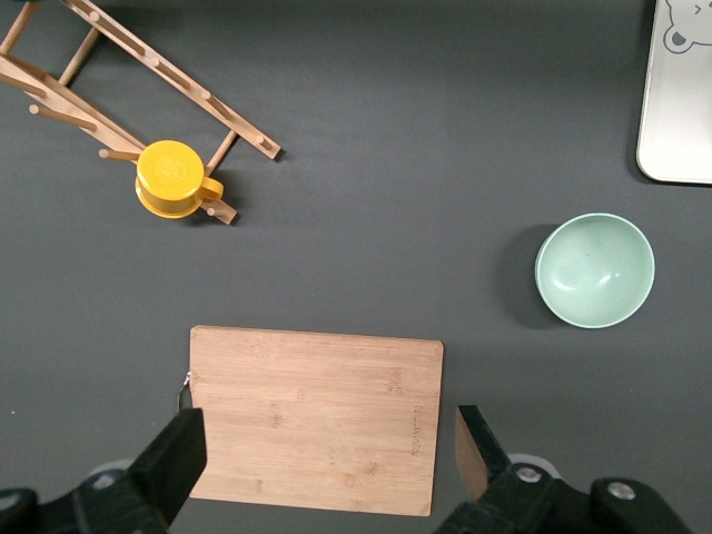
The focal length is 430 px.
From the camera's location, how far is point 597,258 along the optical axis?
536mm

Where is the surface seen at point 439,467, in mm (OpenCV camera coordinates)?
(108, 263, 576)

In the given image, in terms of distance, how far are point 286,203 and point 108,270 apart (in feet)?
0.846

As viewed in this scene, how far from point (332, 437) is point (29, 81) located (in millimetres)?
539

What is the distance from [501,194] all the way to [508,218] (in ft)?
0.107

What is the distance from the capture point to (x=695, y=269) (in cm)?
54.4

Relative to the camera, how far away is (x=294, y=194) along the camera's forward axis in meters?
0.556

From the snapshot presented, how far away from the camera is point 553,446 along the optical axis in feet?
1.863

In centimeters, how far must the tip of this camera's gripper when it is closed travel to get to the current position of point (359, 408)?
41.5

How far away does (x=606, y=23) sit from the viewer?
52.5cm

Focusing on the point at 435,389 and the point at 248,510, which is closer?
the point at 435,389

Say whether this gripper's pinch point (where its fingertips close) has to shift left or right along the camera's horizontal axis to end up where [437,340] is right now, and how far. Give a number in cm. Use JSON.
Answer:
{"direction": "right", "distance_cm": 11.1}

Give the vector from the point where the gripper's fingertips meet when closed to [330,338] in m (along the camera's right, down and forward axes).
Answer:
(-0.026, 0.024, 0.393)

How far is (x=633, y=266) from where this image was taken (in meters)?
0.513

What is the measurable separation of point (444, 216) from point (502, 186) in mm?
82

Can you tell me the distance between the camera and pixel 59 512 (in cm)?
10.1

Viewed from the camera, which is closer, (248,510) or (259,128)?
(259,128)

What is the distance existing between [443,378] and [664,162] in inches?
15.28

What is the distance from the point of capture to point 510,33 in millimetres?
530

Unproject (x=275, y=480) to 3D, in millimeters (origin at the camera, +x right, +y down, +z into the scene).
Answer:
(-113, 280, 577)

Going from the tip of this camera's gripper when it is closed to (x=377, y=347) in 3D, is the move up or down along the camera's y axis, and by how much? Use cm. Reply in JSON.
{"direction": "down", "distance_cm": 3.5}

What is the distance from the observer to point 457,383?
0.566 m

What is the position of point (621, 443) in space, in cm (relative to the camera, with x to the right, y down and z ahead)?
(34.6, 22.7, 56.4)

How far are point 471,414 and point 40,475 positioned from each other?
71.1 centimetres

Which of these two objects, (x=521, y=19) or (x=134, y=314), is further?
(x=134, y=314)
